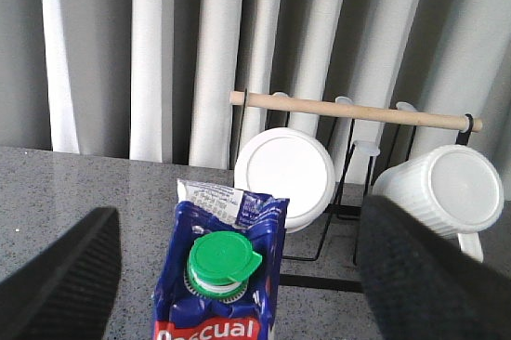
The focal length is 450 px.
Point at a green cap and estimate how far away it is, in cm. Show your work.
Location: (222, 259)
Opposite edges: (201, 293), (239, 234)
Apparent span = sqrt((239 - 201)^2 + (293 - 234)^2) = 70 px
Physical span: about 3.3 cm
Distance = focal length * physical span / apparent span = 450 * 3.3 / 70 = 21.2 cm
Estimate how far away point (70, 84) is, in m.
0.58
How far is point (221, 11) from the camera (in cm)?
54.1
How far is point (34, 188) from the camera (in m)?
0.57
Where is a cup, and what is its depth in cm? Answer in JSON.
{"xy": [449, 187], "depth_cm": 38.8}
